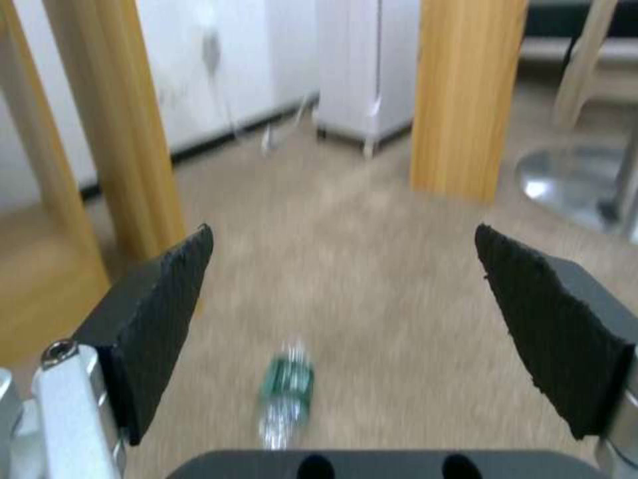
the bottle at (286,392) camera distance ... 0.438 m
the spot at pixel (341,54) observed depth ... 1.129 m
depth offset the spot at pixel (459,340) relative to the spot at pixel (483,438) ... 0.121 m
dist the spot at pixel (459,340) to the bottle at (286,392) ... 0.296 m
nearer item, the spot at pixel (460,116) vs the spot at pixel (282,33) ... the spot at pixel (460,116)
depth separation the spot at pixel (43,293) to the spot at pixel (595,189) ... 0.246 m
